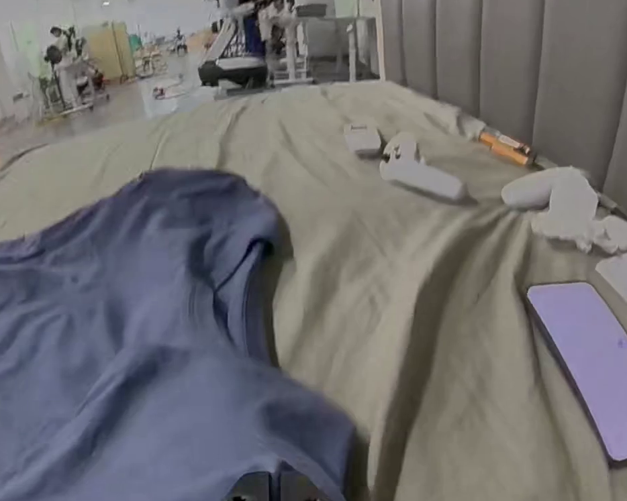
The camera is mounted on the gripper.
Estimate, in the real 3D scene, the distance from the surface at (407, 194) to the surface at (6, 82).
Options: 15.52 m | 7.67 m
7.67 m

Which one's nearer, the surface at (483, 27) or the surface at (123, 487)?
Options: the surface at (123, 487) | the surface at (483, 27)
the surface at (123, 487)

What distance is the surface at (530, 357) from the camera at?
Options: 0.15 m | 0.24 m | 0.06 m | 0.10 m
0.24 m

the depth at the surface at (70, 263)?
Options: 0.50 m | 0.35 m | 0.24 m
0.35 m

